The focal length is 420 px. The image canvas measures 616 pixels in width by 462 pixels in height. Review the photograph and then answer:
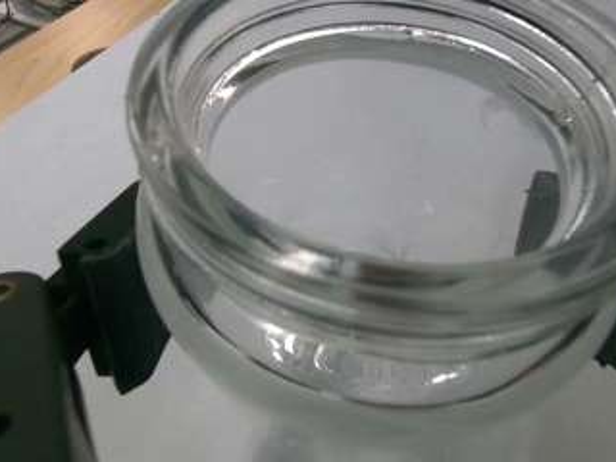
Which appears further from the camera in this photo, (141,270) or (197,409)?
(197,409)

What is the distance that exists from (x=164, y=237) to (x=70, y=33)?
1.196 feet

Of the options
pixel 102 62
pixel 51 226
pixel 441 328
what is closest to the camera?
pixel 441 328

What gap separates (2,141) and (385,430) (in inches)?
11.17

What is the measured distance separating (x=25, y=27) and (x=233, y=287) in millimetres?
2065

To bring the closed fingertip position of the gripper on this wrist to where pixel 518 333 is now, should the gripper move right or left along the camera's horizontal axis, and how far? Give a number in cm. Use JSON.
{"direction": "right", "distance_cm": 2.4}

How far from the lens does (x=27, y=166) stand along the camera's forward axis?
0.246 m

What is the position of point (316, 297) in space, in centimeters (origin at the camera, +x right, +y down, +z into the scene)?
(0.2, 1.1, 6.9)

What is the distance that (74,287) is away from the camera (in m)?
0.074

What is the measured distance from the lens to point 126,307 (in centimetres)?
7.6

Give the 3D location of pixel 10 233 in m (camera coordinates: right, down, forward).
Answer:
(-0.149, 0.001, 0.220)

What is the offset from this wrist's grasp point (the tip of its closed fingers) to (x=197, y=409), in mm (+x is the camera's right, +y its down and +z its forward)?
(-56, 75, 61)

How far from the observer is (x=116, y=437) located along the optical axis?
163 millimetres

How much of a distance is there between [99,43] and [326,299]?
368 millimetres

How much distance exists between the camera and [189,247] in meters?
0.079

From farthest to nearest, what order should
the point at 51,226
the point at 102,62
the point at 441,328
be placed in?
the point at 102,62
the point at 51,226
the point at 441,328

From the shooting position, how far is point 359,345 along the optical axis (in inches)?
2.73

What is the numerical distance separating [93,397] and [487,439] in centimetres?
15.6

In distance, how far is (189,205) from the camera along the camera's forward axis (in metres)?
0.082

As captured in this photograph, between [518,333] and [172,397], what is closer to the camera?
[518,333]

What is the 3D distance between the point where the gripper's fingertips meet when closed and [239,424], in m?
0.105

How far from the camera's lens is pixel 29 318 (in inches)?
2.54

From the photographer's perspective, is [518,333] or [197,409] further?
[197,409]

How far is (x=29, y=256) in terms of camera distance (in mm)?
212

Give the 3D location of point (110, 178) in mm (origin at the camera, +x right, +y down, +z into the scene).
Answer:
(-109, -29, 239)

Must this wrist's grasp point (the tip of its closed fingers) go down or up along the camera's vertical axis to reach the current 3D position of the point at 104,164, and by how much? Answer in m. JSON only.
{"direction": "up", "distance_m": 0.033}
